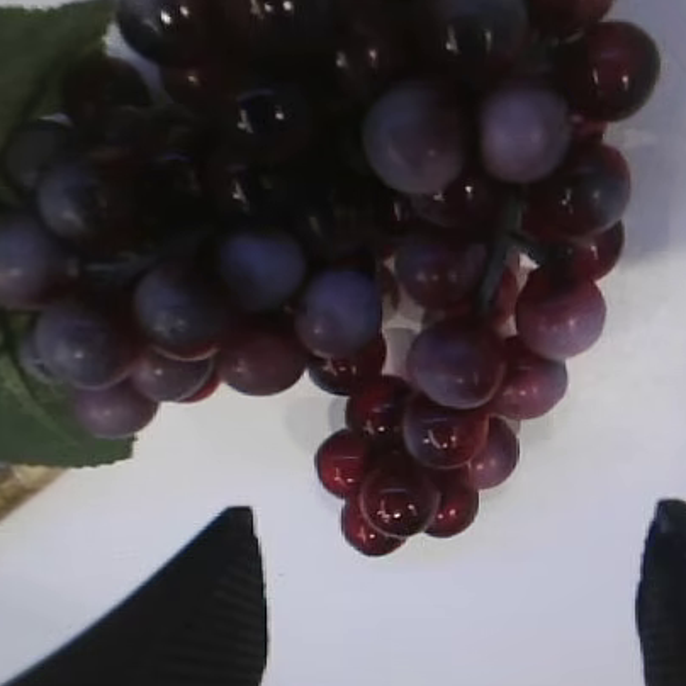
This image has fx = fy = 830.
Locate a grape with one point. (x=369, y=231)
